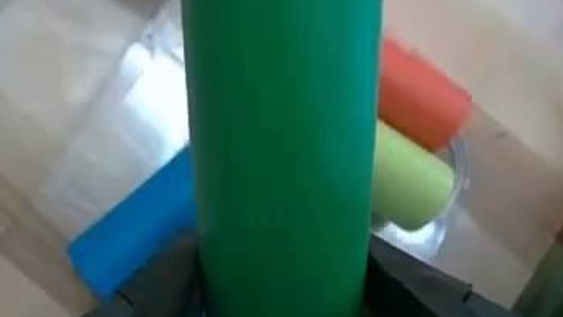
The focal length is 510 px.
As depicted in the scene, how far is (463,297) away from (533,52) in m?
0.20

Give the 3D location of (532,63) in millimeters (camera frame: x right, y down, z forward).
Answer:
(112, -43, 241)

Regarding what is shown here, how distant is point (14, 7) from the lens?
18.8 cm

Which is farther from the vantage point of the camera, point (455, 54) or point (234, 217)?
point (455, 54)

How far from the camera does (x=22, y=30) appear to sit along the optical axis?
187 mm

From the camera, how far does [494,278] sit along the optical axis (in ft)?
0.72

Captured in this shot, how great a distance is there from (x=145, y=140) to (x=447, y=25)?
14.1 cm

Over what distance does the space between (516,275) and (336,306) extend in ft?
0.55

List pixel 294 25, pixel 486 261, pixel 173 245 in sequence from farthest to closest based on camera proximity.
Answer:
pixel 486 261
pixel 173 245
pixel 294 25

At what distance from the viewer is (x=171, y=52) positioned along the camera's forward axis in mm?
201

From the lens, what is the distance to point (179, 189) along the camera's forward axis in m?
0.16

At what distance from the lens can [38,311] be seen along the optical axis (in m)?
0.17

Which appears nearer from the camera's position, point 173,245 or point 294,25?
point 294,25

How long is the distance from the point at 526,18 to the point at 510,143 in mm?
60

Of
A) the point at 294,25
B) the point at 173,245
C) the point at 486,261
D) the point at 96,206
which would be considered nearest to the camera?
the point at 294,25

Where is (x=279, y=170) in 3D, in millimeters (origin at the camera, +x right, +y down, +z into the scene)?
(0, 2, 74)

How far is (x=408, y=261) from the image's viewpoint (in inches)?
3.51

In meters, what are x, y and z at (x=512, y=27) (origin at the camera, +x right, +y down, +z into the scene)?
(0.103, -0.059, 0.242)

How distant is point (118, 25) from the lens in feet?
0.65

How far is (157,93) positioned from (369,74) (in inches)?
5.34

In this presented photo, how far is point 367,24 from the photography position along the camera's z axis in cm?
7.3

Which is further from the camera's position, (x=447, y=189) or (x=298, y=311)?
(x=447, y=189)

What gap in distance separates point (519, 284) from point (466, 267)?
25mm
